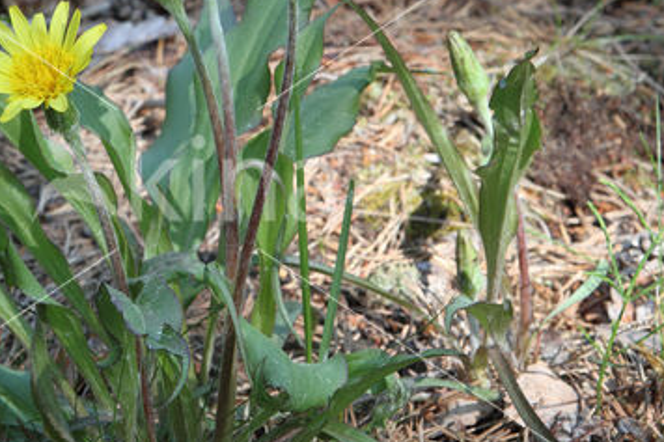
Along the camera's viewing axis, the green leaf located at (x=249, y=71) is 424 mm out.
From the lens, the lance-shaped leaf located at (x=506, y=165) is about 398 mm away.
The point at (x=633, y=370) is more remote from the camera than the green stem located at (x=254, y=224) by 72 mm.
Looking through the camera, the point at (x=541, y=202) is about 513 mm away.
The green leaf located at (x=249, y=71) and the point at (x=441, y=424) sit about 123 mm from each other.
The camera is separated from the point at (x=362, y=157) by 540 mm.
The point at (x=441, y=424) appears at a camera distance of 433 mm.
